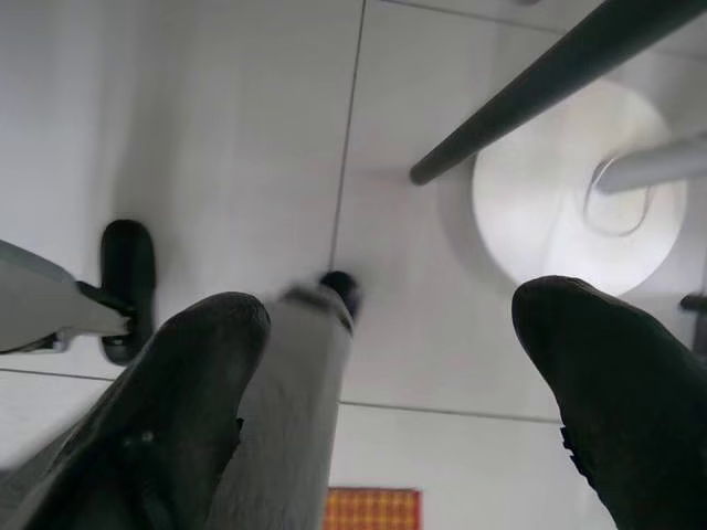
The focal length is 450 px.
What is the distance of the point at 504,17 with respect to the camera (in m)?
0.610

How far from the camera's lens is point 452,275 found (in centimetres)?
61.5

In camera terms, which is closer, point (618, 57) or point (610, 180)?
point (618, 57)

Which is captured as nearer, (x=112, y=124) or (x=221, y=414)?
(x=221, y=414)

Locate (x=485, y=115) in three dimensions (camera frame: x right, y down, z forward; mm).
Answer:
(87, -95, 294)

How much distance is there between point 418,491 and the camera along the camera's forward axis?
63.6cm

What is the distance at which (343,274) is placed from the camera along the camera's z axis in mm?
596

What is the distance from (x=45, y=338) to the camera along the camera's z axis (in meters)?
0.393

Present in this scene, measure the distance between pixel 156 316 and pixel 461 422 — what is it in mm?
446

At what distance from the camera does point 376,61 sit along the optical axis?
602 mm

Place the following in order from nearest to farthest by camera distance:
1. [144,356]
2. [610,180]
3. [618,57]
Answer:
[144,356] < [618,57] < [610,180]

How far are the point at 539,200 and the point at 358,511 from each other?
0.489m

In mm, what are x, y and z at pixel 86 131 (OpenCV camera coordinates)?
(-344, -165, 574)

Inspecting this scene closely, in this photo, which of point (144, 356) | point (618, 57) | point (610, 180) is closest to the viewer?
point (144, 356)

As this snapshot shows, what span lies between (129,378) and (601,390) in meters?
0.075

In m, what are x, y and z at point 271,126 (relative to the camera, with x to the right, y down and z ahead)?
(-0.110, -0.178, 0.597)

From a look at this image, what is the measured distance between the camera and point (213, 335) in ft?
0.262

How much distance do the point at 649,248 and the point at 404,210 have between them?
319 mm

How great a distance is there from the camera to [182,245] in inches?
23.20

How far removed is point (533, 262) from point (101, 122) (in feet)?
1.915

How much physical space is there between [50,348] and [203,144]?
0.301 metres

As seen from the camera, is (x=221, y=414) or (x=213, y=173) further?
(x=213, y=173)

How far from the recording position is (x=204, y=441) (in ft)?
0.233
